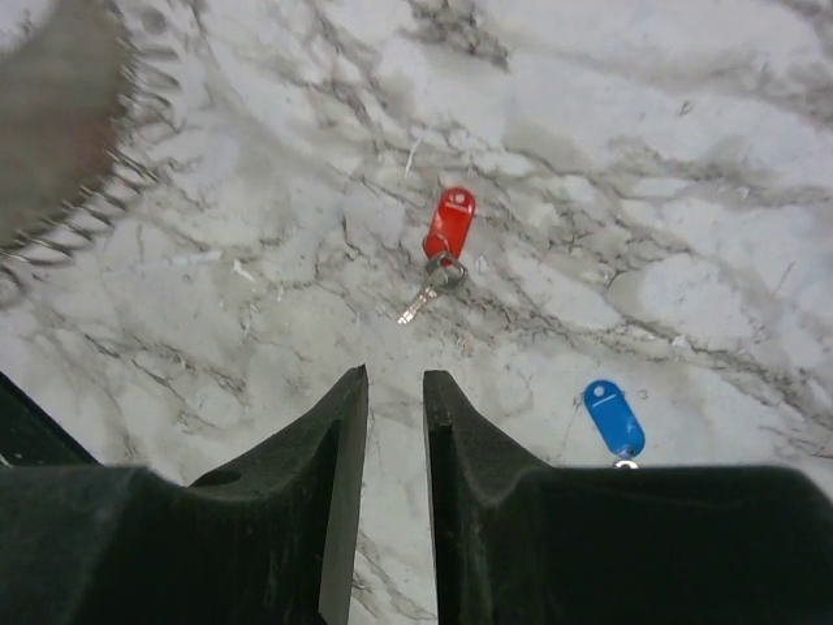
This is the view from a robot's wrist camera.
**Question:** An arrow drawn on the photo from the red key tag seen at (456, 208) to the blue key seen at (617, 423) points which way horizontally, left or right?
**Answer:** right

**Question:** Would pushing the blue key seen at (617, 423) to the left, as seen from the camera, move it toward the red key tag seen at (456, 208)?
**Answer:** yes

